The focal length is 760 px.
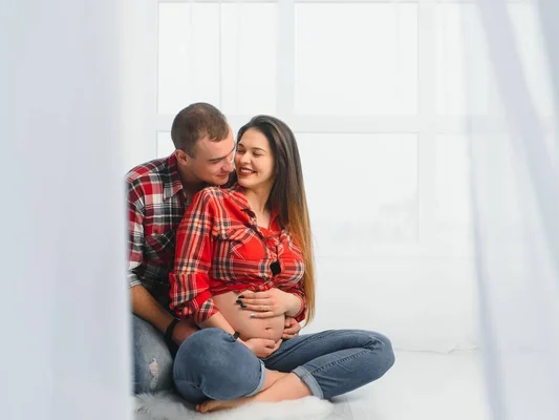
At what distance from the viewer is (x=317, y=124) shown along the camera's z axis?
2839 mm

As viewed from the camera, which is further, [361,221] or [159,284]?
[361,221]

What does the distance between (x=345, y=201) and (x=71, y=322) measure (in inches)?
89.7

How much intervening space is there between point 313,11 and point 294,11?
0.08 meters

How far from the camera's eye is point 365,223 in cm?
286

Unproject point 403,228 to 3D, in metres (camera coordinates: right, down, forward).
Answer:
(0.47, 0.07, 2.87)

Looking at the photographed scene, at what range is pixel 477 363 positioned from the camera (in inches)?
91.9

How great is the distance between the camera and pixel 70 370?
0.62 m

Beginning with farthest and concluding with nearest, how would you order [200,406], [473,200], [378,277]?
[378,277], [200,406], [473,200]

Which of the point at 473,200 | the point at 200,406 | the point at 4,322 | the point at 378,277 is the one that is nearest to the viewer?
the point at 4,322

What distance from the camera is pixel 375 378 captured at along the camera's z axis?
5.84 ft

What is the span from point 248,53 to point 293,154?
1021 mm

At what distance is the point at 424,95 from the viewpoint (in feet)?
9.31

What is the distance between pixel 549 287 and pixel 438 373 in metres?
1.49

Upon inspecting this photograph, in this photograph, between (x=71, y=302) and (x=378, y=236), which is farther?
(x=378, y=236)

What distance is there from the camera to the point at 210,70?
2713 millimetres

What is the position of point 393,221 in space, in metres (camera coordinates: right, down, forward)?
(0.43, 0.04, 2.87)

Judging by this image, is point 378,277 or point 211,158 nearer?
point 211,158

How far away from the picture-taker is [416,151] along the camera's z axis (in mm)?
2888

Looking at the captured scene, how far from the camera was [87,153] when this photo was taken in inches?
25.2

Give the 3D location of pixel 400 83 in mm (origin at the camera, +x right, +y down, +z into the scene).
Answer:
(457, -479, 2891)

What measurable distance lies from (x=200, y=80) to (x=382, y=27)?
73cm

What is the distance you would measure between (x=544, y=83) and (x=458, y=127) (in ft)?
6.63
